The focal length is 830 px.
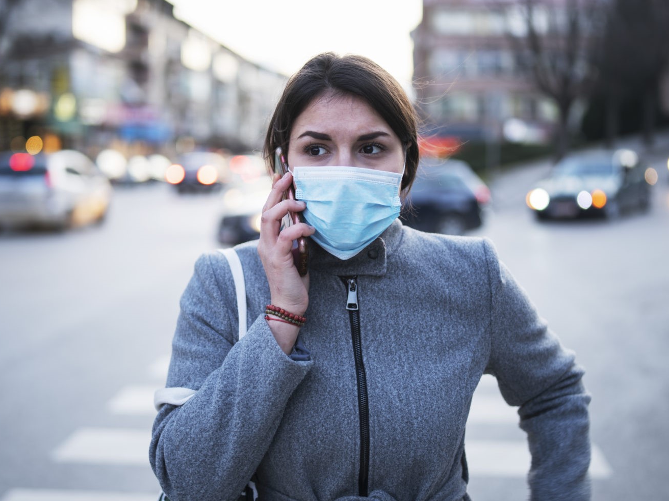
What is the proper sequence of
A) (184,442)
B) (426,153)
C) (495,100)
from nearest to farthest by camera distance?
1. (184,442)
2. (426,153)
3. (495,100)

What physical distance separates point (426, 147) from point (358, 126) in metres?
0.42

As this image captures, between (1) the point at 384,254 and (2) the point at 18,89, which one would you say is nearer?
(1) the point at 384,254

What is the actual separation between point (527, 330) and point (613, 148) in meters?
46.9

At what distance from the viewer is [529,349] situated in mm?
2066

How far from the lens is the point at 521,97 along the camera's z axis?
73.9 metres

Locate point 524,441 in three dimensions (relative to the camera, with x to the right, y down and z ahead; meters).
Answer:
(1.35, 1.36, 6.05)

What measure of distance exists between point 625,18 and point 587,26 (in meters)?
2.79

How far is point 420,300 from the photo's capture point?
1.92 meters

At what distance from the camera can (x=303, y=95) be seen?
1.89m

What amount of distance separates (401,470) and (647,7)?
156 ft

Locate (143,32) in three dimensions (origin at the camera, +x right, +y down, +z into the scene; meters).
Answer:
(-17.04, -19.46, 73.44)

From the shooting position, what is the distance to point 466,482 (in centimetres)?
206

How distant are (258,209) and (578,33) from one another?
29.1m

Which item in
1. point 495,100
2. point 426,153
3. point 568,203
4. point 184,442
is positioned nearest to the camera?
point 184,442

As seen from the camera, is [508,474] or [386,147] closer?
[386,147]

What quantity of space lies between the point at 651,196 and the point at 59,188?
55.8 feet

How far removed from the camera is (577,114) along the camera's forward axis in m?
68.8

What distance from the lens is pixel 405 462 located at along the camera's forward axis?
180 cm

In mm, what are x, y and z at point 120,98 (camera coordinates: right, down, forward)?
(-16763, -11974, 64572)

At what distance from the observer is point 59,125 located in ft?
171

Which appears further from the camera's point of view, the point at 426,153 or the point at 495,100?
the point at 495,100

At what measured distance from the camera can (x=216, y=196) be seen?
35858mm
